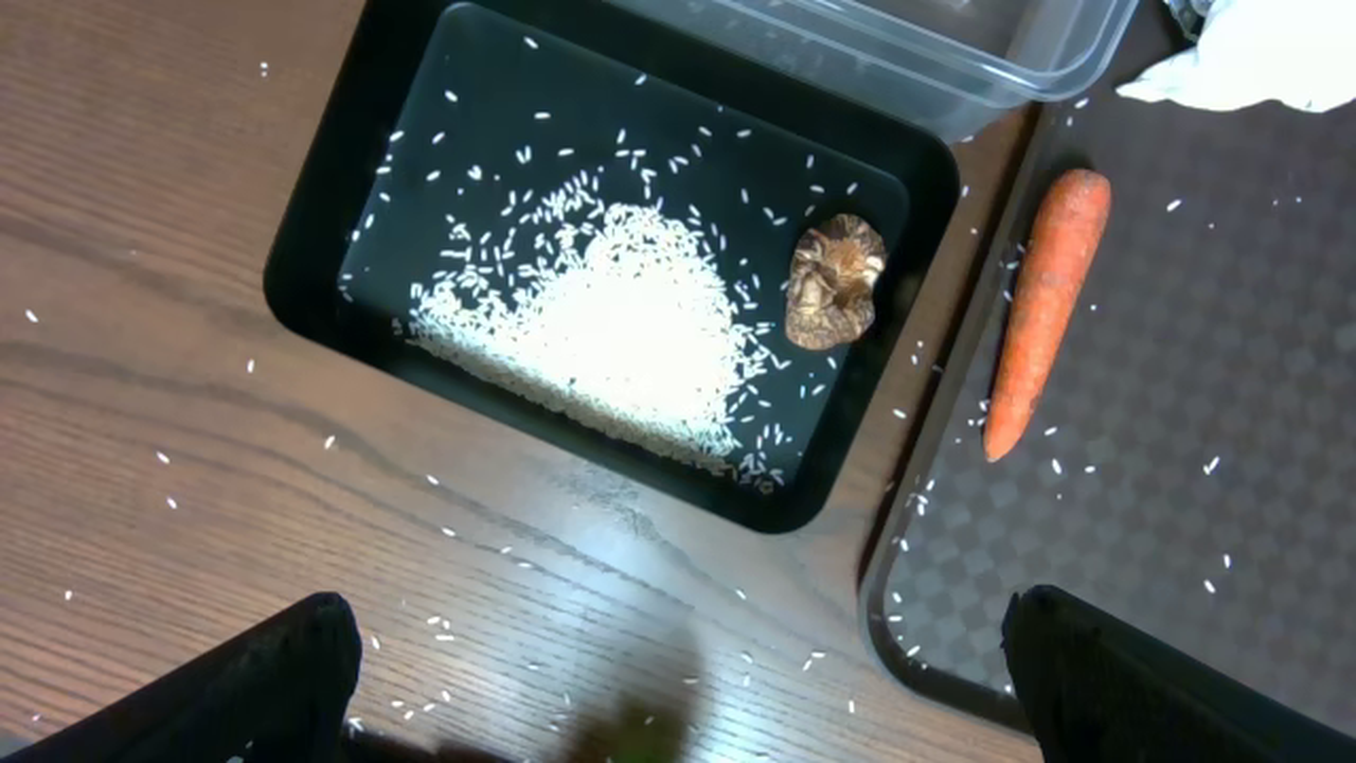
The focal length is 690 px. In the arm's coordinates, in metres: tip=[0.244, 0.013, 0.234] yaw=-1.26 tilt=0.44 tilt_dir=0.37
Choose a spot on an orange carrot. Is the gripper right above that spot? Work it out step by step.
Orange carrot: at (1075, 208)
Going straight down, the gripper lands at: (694, 442)
Gap right in the picture ≈ 0.166 m
Gap up in the picture ≈ 0.107 m
Picture right, in the arm's axes = (cos(yaw), sin(yaw)) = (cos(-1.26), sin(-1.26)) = (0.306, -0.952)
Picture up, in the arm's axes = (-sin(yaw), cos(yaw)) = (0.952, 0.306)
Move = gap right × picture right + gap up × picture up = 0.166 × (0.306, -0.952) + 0.107 × (0.952, 0.306) = (0.153, -0.125) m
Target = tip + move = (0.244, 0.013) + (0.153, -0.125) = (0.397, -0.112) m
Length of the move = √(0.153² + (-0.125)²) = 0.198 m
Lined up (within 0.02 m)? 0.198 ≥ 0.02, so no
